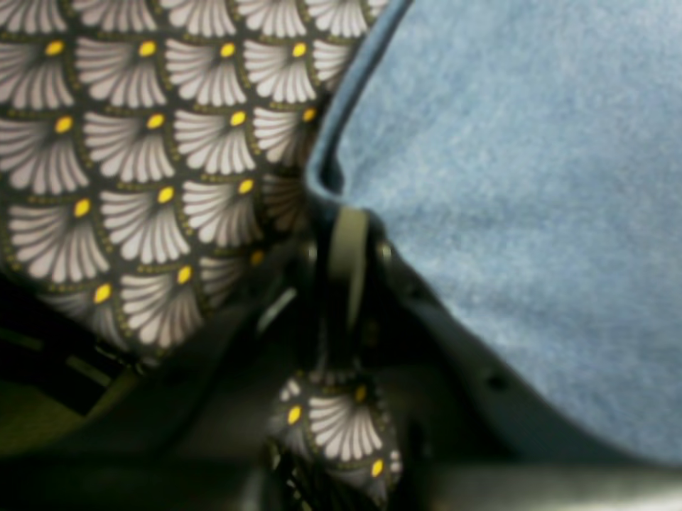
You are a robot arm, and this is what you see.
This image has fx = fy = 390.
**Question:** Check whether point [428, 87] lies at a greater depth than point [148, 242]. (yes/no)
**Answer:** yes

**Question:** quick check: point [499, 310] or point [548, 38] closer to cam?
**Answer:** point [499, 310]

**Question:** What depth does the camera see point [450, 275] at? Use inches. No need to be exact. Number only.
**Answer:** 6

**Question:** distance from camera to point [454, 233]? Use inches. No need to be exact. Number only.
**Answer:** 6

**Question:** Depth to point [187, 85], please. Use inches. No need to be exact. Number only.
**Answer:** 6

